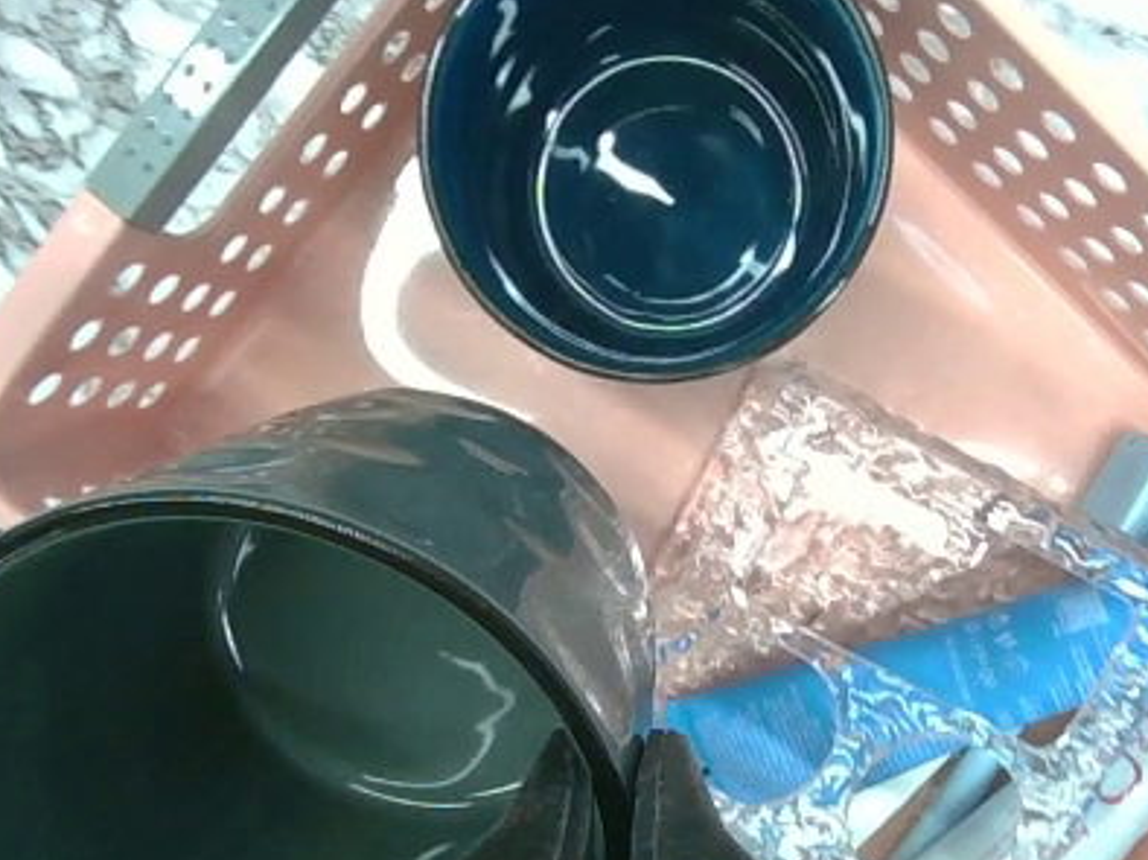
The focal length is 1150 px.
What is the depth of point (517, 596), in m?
0.123
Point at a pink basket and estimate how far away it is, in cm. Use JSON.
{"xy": [289, 246], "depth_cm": 28.9}
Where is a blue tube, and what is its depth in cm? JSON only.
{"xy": [989, 669], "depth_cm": 26.0}
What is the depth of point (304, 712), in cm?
18.5
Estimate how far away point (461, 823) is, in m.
0.183
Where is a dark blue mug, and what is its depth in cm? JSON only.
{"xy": [654, 129], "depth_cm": 27.2}
